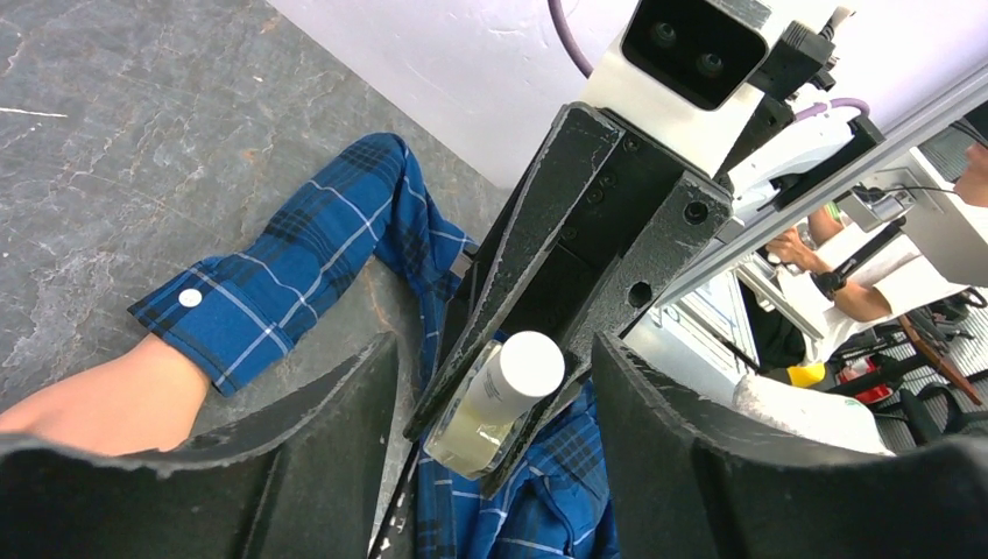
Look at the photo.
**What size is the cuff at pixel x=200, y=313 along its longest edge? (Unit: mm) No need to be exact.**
around 82 millimetres

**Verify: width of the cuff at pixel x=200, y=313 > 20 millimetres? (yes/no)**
yes

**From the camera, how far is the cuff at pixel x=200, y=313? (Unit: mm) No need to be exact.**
around 317 millimetres

